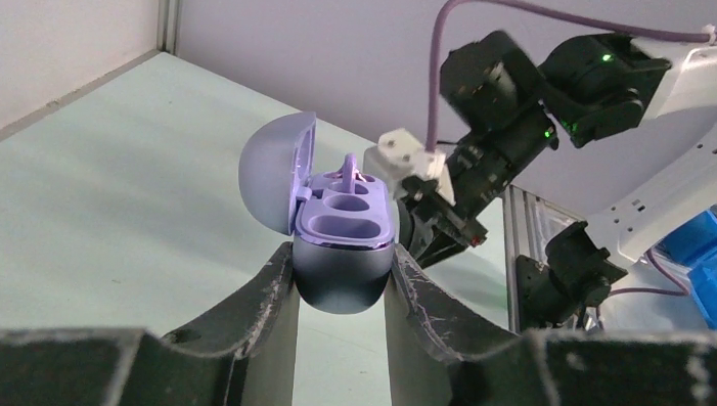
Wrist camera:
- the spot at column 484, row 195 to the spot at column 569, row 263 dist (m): 0.245
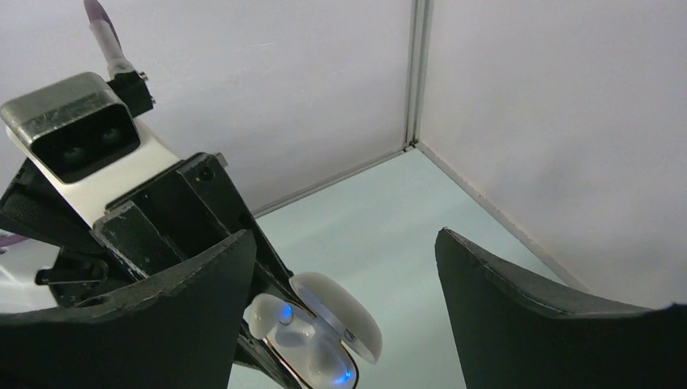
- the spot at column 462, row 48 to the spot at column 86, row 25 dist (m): 0.610
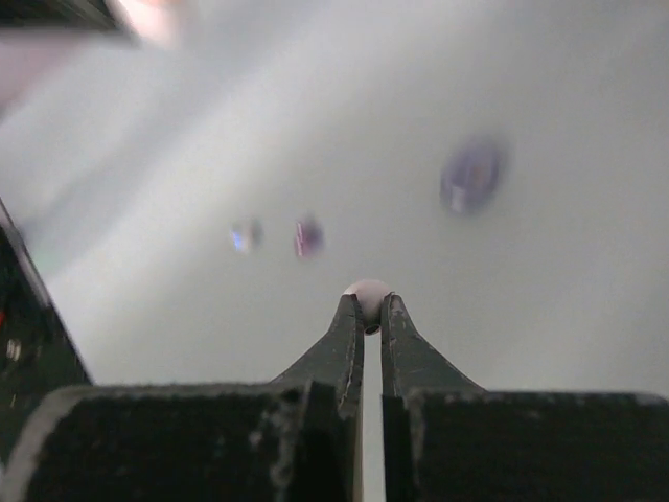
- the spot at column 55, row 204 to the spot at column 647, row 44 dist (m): 0.684
